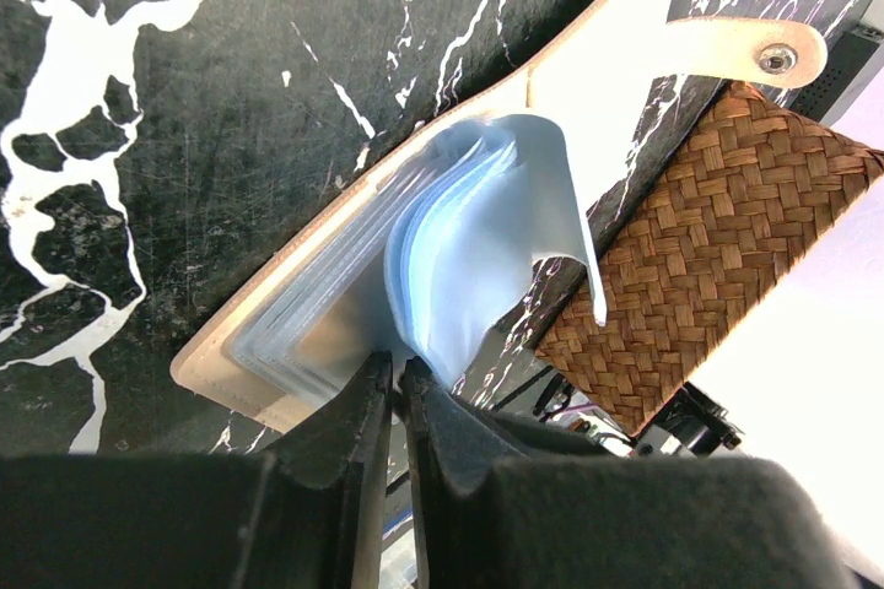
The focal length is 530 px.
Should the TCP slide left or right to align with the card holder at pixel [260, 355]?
Left
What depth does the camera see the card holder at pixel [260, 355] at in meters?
0.123 m
